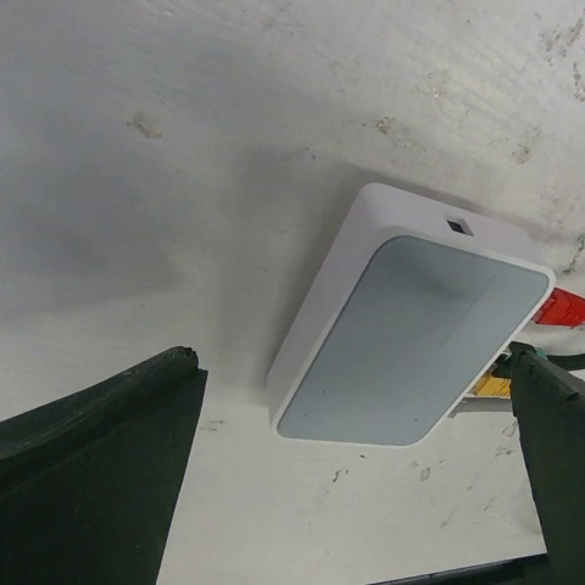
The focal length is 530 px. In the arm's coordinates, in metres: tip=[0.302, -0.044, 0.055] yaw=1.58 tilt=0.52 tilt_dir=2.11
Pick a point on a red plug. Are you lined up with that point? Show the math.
Red plug: at (566, 307)
Where the gripper would land: (328, 321)
Offset right in the picture ≈ 0.090 m
Offset up in the picture ≈ -0.016 m (measured parallel to the ground, though from here the point appears above the landing spot)
Picture right, in the arm's axes = (cos(yaw), sin(yaw)) = (cos(1.58), sin(1.58)) = (-0.009, 1.000)
Picture up, in the arm's axes = (-sin(yaw), cos(yaw)) = (-1.000, -0.009)
Move = offset right × picture right + offset up × picture up = 0.090 × (-0.009, 1.000) + (-0.016) × (-1.000, -0.009) = (0.015, 0.090) m
Goal = tip + move = (0.302, -0.044) + (0.015, 0.090) = (0.317, 0.046) m
Length of the move = √(0.015² + 0.090²) = 0.091 m
Lined up (within 0.02 m)? 0.091 ≥ 0.02, so no
